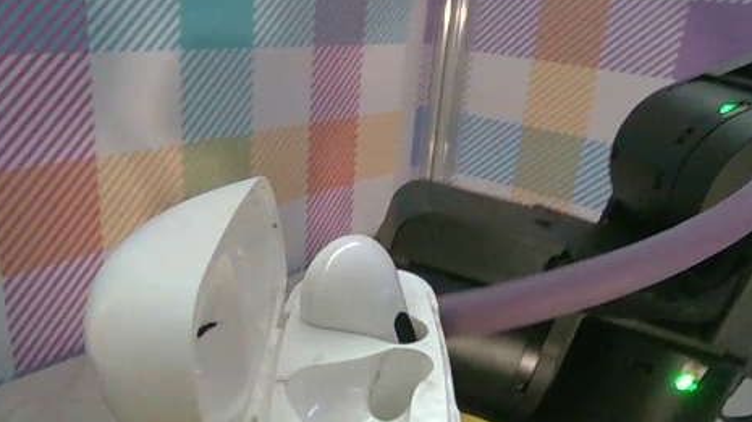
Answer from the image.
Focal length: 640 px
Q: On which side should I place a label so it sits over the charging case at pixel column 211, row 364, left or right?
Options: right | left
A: left
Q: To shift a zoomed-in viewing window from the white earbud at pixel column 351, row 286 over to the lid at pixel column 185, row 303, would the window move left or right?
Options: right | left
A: left
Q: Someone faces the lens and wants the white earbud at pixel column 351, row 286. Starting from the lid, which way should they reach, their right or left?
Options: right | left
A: left
